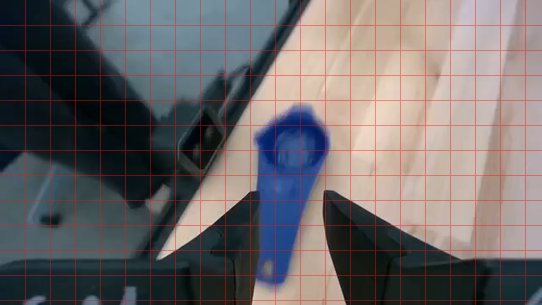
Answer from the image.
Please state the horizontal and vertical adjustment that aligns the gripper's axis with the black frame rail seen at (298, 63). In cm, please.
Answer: Right by 1.9 centimeters; up by 4.4 centimeters
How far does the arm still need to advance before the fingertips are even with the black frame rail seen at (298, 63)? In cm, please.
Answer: 18.3 centimeters
